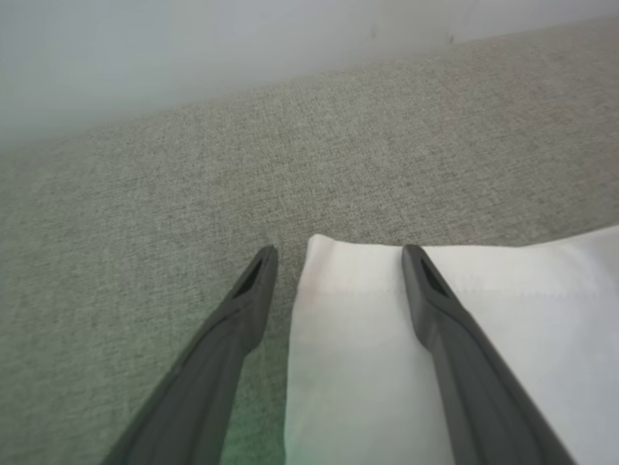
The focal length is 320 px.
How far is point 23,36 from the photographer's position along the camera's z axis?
0.756 feet

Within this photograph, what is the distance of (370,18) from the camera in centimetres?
28.4

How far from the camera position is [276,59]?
29.4cm

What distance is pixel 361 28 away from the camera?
288mm

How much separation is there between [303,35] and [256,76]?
0.056m

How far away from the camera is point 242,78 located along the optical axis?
0.300 m

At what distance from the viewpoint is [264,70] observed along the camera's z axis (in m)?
0.299

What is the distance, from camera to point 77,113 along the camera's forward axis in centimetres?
28.5

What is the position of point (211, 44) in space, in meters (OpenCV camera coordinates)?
(-0.082, -0.157, 0.271)

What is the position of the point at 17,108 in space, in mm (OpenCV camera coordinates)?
(-242, -103, 268)

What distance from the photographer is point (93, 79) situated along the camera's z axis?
10.51 inches

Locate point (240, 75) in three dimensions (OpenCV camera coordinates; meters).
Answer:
(-0.064, -0.145, 0.298)

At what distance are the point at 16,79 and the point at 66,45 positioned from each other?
0.051 metres

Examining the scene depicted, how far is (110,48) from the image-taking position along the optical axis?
253 mm

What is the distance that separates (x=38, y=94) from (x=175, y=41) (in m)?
0.121

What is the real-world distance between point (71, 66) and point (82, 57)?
13 mm
